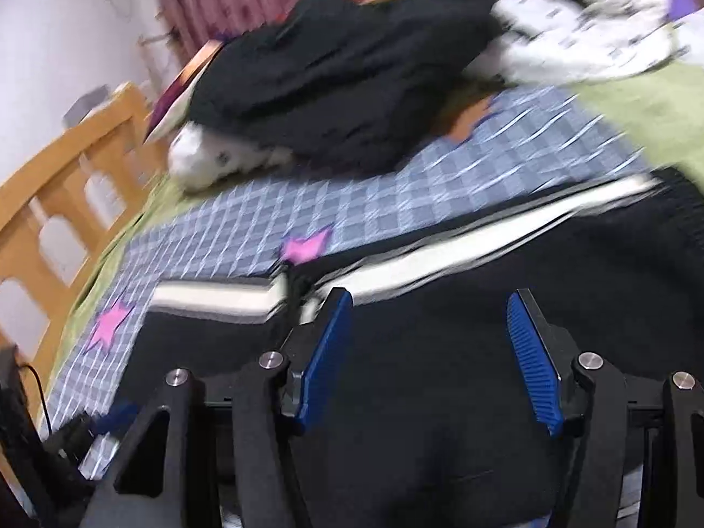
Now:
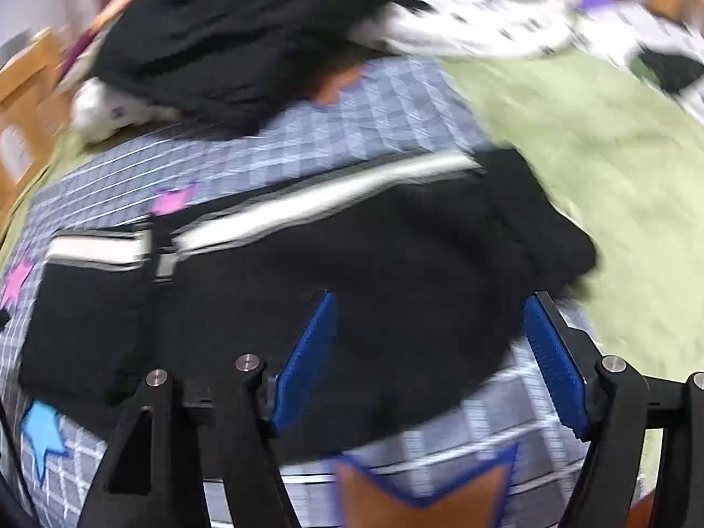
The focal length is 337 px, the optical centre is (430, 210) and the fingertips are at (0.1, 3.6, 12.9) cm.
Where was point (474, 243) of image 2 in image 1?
[671, 271]
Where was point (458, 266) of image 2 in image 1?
[657, 298]
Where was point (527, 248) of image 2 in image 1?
out of view
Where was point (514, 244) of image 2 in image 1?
out of view
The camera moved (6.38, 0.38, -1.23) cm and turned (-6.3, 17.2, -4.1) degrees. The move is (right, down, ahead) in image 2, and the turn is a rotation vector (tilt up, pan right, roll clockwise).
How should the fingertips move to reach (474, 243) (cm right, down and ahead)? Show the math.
Same point in image 1: (671, 271)
Lens distortion: too large to triangulate
Depth by eye ≈ 22.9 cm
Right of the camera = (x − centre x) × depth / focal length = (474 − 430) × 22.9 / 337 = 3.0 cm
Down from the camera = (y − centre y) × depth / focal length = (243 − 210) × 22.9 / 337 = 2.2 cm
From the fingertips = (right, down, depth) − fingertips = (3.0, 2.2, 22.9) − (0.1, 3.6, 12.9) = (2.9, -1.4, 10.0) cm
Between the fingers? no
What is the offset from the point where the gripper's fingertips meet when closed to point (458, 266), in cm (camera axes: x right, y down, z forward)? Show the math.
Same point in image 1: (657, 298)
Lens distortion: too large to triangulate
Depth by eye ≈ 22.6 cm
Right of the camera = (x − centre x) × depth / focal length = (458 − 430) × 22.6 / 337 = 1.9 cm
Down from the camera = (y − centre y) × depth / focal length = (266 − 210) × 22.6 / 337 = 3.8 cm
From the fingertips = (right, down, depth) − fingertips = (1.9, 3.8, 22.6) − (0.1, 3.6, 12.9) = (1.8, 0.2, 9.7) cm
Between the fingers? no
